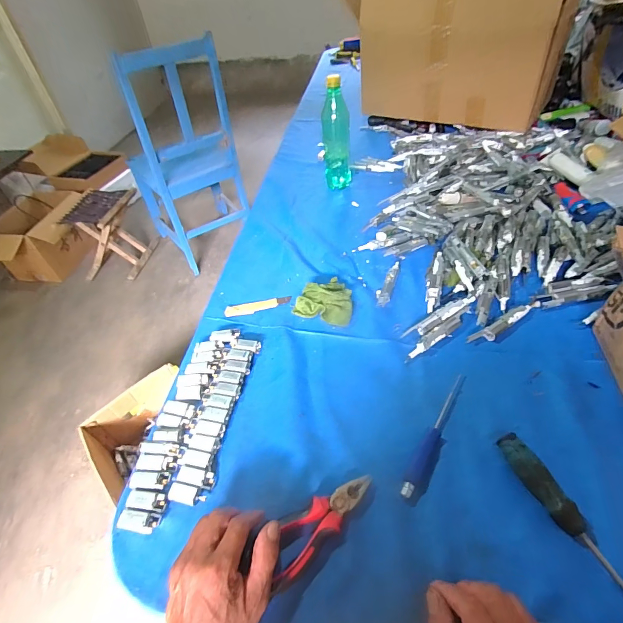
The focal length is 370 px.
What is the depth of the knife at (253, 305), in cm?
65.4
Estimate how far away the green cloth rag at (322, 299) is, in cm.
62.5
